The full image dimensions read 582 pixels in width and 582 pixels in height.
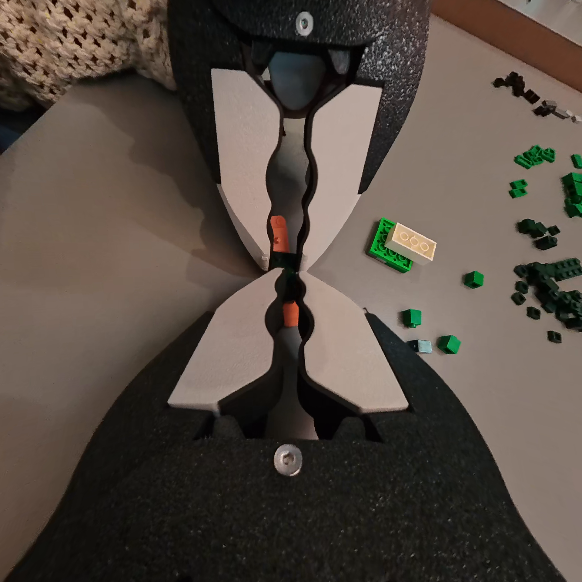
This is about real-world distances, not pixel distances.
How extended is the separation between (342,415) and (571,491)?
0.698 feet

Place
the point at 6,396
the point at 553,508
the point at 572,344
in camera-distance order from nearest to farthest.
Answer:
the point at 6,396 < the point at 553,508 < the point at 572,344

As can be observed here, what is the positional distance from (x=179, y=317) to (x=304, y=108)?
132mm

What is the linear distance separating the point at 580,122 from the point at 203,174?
1.422ft

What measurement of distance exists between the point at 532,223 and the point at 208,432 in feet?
0.944

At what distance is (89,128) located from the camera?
162 millimetres

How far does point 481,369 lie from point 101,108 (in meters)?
0.319

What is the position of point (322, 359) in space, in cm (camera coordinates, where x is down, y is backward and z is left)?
(2.1, -7.6, -1.0)

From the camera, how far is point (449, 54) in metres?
0.274

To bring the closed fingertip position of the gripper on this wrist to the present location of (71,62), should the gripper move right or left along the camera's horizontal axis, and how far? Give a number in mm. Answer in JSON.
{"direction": "left", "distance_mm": 139}

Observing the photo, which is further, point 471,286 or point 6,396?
point 471,286

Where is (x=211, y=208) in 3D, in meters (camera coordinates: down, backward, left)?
(-0.055, -0.164, 0.054)

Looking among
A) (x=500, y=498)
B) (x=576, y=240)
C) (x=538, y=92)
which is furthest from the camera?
(x=538, y=92)

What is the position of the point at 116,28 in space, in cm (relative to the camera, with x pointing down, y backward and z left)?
(-15.8, -14.7, 10.5)

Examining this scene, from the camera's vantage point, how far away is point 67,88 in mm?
172

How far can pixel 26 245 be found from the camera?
0.135m

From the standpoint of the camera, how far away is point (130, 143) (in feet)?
0.542

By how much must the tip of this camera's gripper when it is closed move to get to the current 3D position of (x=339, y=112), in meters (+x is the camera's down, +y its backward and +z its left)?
(-0.064, 0.043, -0.020)

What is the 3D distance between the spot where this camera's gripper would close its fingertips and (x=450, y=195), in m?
0.171

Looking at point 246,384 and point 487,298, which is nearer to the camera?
point 246,384

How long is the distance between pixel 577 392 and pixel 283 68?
0.285 metres

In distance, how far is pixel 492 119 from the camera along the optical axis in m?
0.255

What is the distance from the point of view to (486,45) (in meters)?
0.295

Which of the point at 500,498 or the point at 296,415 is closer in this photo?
the point at 500,498

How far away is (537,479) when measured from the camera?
0.155 meters

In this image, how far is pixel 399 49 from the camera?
90 mm

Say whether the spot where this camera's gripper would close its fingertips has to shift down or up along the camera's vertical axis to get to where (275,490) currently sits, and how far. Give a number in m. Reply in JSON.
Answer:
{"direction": "down", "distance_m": 0.047}
